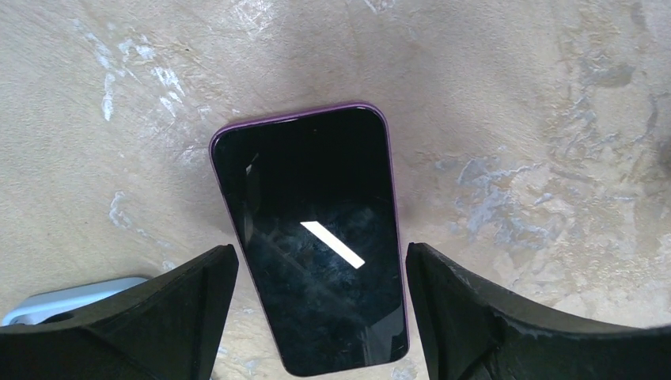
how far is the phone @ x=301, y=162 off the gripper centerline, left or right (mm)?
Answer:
Left by 8 millimeters.
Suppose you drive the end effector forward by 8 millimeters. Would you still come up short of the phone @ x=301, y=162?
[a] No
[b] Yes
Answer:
b
